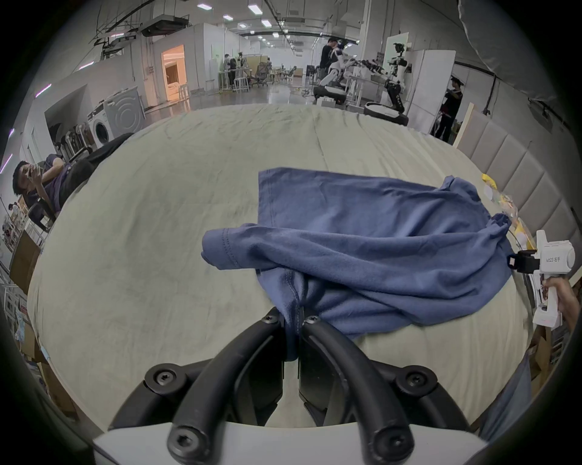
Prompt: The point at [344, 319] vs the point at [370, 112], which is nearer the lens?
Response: The point at [344, 319]

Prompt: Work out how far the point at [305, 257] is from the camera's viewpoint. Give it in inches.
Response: About 5.6 inches

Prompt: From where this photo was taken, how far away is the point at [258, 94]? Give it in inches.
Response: About 135.2 inches

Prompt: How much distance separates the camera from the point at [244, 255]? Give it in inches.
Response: About 5.7 inches

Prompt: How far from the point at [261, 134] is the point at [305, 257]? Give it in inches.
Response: About 15.9 inches

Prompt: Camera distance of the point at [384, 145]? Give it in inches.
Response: About 17.7 inches

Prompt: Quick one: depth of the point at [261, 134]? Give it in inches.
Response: About 16.3 inches

